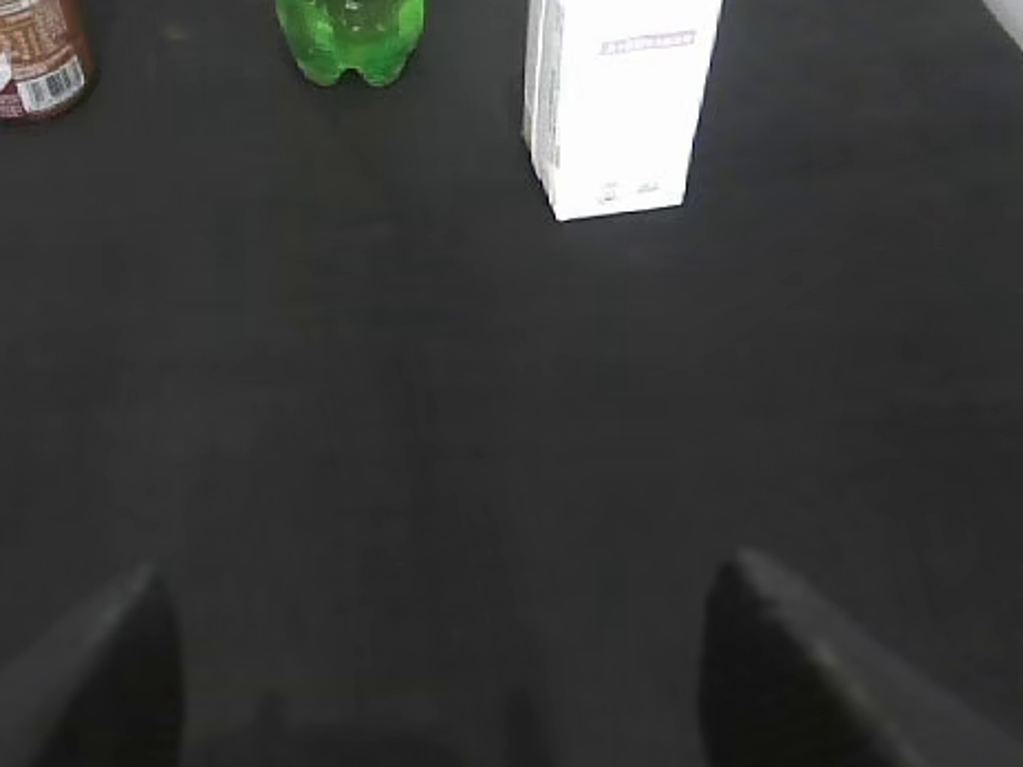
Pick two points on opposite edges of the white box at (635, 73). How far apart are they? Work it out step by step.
Physical size ≈ 6.2 cm
Opposite edges: (523, 73), (708, 73)
Size in the image = 708 − 523 = 185 px
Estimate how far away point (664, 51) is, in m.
0.323
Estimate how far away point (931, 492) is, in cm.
30.3
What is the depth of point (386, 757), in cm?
26.2
